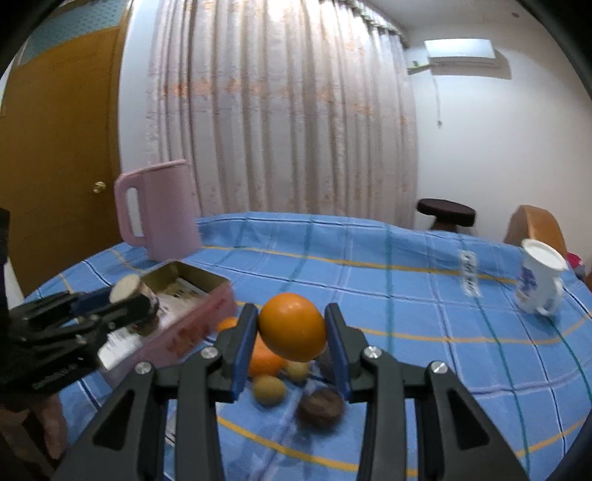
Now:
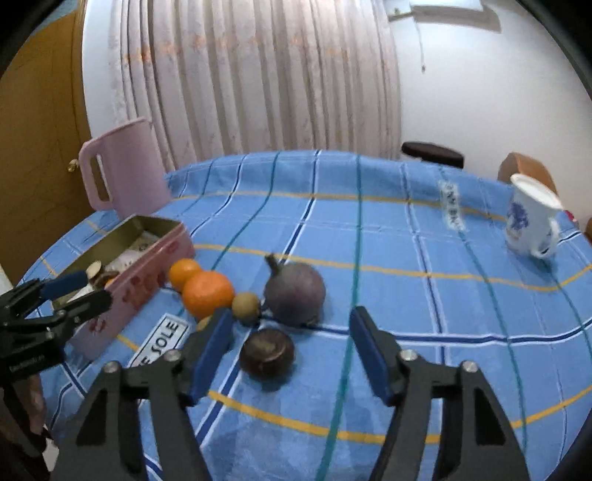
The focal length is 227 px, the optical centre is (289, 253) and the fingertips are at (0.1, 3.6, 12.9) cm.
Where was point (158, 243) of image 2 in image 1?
[207, 299]
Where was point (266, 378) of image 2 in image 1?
[323, 430]
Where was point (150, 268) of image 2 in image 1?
[197, 322]
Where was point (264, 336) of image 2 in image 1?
[321, 396]
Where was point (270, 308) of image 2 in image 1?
[320, 370]
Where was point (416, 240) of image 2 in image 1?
[438, 308]
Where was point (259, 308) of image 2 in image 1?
[310, 370]
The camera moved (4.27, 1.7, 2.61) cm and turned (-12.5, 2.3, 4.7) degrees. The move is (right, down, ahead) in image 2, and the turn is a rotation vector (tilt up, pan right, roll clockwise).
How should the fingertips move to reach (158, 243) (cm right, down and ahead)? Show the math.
In image 1: (207, 299)
Lens distortion: too large to triangulate
Estimated depth: about 21.9 cm
Right of the camera: about -14.3 cm
Down from the camera: about -1.1 cm
Offset = (right, down, depth) - fingertips = (-14.3, -1.1, 21.9) - (0.1, 3.6, 12.9) = (-14.4, -4.7, 9.0) cm
If I closed now, would that point be between the fingertips? no
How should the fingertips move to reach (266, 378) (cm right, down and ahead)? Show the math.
In image 1: (323, 430)
Lens distortion: too large to triangulate
Estimated depth: about 13.1 cm
Right of the camera: about -1.4 cm
Down from the camera: about 8.1 cm
Offset = (right, down, depth) - fingertips = (-1.4, 8.1, 13.1) - (0.1, 3.6, 12.9) = (-1.5, 4.5, 0.2) cm
If I closed now, would that point be between the fingertips? no
